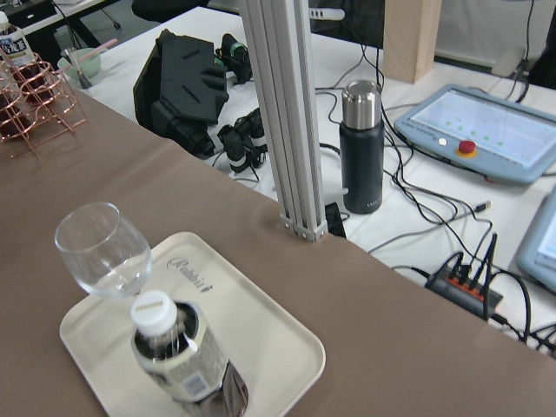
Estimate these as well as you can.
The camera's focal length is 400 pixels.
The surface at (x=526, y=150) is at a depth of seven hundred forty-four millimetres.
A straight line from the surface at (x=232, y=263) to the surface at (x=303, y=193) would be one hundred fifty-six millimetres long.
The image puts the surface at (x=303, y=193) at a depth of five hundred three millimetres.
Out of the surface at (x=234, y=250) and the surface at (x=478, y=78), closest to the camera is the surface at (x=234, y=250).
Weighing the surface at (x=232, y=263) against the surface at (x=544, y=184) for camera distance, the nearer is the surface at (x=232, y=263).
The range from the camera to the surface at (x=208, y=55) is nine hundred fifty millimetres.
A string stretched from the surface at (x=234, y=250) to the surface at (x=526, y=150) would measure five hundred seventy-two millimetres.
